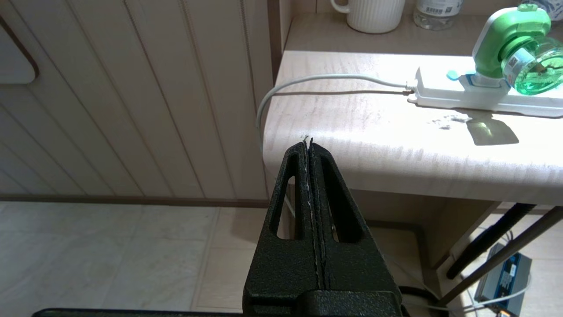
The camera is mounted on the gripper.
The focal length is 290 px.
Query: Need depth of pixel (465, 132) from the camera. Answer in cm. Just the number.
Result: 33.3
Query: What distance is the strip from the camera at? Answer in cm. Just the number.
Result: 33.5
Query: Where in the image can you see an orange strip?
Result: Not in frame
